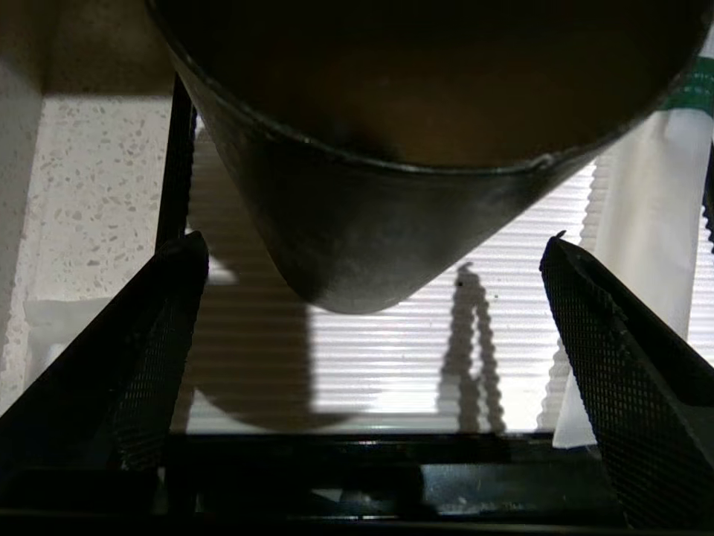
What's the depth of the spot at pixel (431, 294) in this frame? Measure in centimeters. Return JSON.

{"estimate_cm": 16.6}

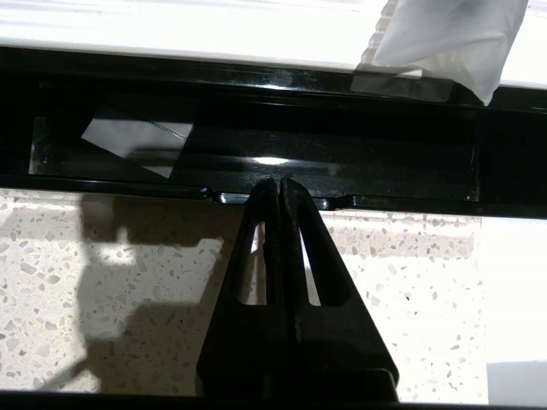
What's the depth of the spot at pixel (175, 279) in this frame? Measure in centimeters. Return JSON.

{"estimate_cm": 16.2}

